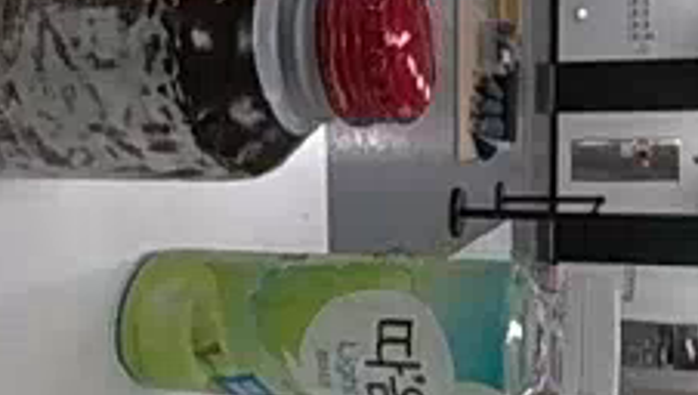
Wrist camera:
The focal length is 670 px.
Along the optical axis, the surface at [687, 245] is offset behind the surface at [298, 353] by 9.164 m.
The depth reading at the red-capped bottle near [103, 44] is 0.149 m.
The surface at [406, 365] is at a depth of 0.218 m.
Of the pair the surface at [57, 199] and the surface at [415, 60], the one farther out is the surface at [57, 199].
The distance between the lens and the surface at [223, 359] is 0.243 m.
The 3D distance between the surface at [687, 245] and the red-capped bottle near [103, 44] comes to 10.591 m.
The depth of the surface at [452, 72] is 4.516 m.
